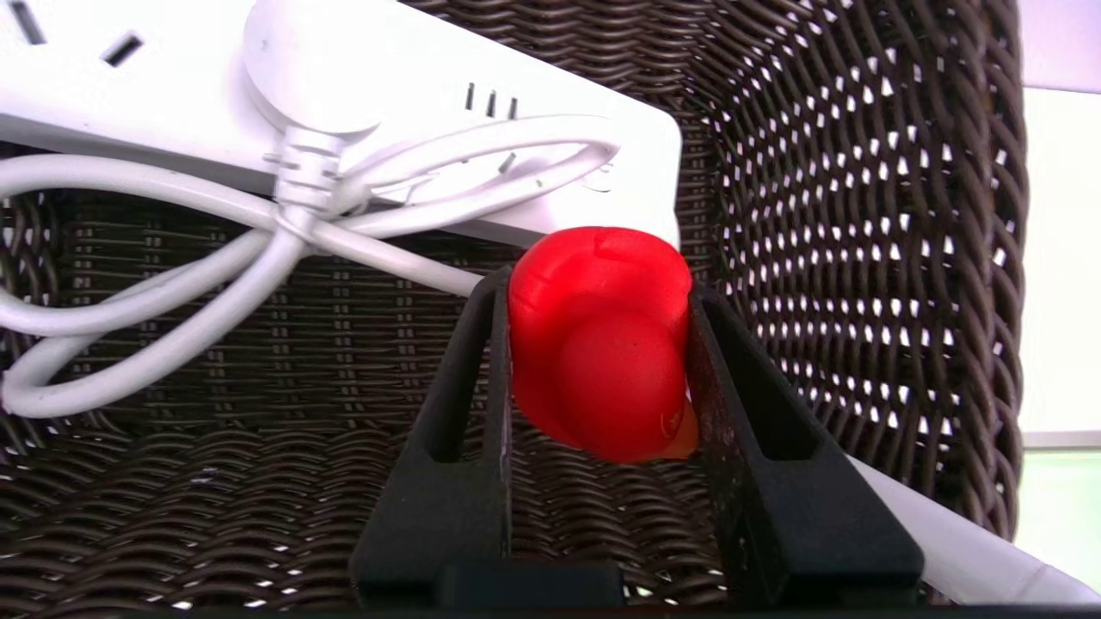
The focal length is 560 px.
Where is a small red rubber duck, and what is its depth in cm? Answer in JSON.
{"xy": [603, 343], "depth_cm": 9.8}
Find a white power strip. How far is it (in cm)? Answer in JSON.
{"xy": [172, 104], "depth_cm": 11.2}
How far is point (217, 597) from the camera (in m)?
0.120
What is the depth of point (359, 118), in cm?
12.1
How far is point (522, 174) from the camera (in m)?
0.145
